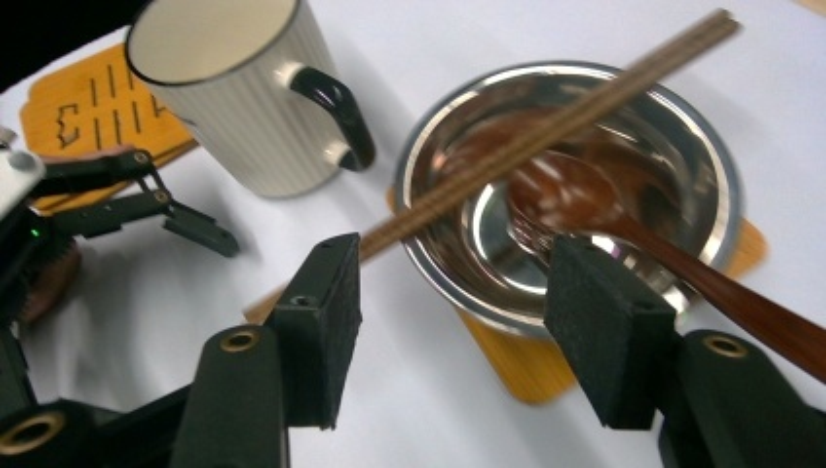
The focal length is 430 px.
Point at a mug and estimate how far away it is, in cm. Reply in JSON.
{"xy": [228, 57], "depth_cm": 18.2}
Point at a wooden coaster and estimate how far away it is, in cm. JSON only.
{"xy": [92, 112], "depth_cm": 32.5}
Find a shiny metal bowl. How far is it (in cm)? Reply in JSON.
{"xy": [466, 254], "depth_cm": 21.2}
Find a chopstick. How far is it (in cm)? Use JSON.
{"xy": [606, 98], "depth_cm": 18.3}
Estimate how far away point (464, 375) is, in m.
0.196
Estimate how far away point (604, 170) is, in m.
0.207
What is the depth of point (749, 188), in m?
0.214
